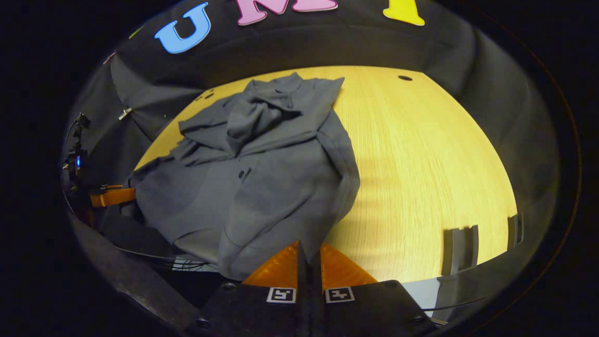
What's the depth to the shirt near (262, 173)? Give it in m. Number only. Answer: 0.252
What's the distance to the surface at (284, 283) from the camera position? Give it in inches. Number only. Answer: 3.0
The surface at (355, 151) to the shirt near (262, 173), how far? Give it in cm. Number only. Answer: 15.3
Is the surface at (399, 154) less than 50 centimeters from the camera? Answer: Yes.
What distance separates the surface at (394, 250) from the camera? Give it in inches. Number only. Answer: 5.9
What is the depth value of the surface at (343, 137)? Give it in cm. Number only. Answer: 27.4
